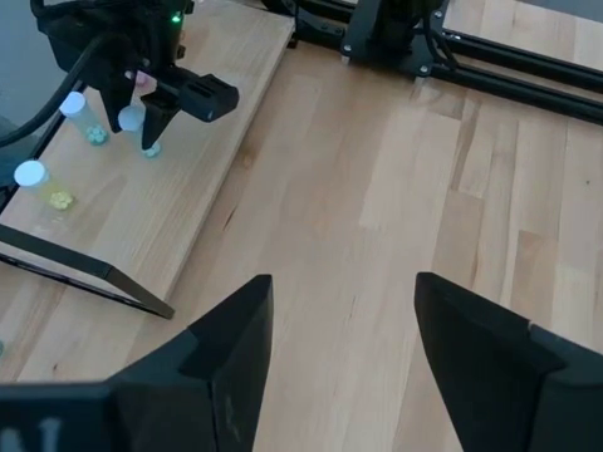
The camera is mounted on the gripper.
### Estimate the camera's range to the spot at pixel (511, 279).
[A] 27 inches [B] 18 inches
B

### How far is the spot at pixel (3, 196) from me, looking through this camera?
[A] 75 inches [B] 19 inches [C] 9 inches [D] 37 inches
B

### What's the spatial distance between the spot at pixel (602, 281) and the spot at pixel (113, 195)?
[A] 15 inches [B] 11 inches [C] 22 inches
C

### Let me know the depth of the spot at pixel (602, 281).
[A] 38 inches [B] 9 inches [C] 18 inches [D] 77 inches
C

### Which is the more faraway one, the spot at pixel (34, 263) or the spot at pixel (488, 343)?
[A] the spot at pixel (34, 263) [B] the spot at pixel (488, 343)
A

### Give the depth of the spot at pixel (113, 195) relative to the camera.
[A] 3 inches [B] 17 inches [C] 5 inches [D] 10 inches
B

